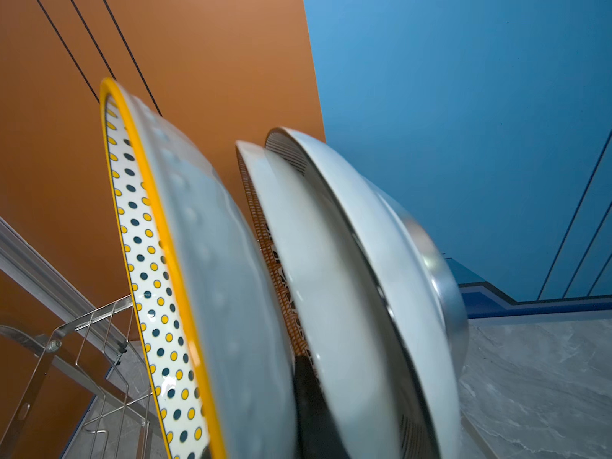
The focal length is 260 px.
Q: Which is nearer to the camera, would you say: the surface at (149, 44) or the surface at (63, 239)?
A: The surface at (149, 44).
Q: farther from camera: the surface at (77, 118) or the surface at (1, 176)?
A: The surface at (1, 176).
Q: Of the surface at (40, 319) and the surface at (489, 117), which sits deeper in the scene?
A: The surface at (40, 319).
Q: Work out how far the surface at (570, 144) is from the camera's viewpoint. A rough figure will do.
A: 344 mm.
